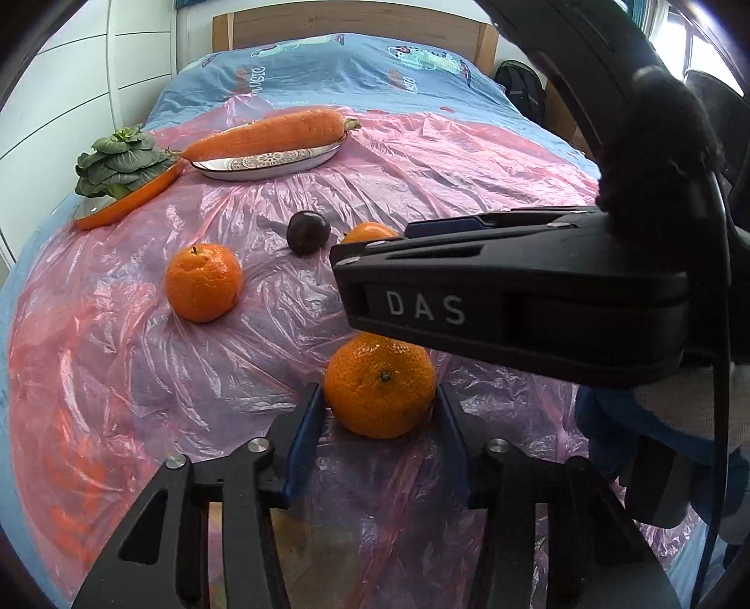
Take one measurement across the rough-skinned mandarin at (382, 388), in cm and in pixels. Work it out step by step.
Actual span ≈ 4.3 cm
Edges: (324, 373), (432, 402)
Span in pixels = √((432 − 324)² + (402 − 373)²) = 112 px
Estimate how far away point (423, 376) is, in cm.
10.6
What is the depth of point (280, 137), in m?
0.255
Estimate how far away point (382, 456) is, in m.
0.106
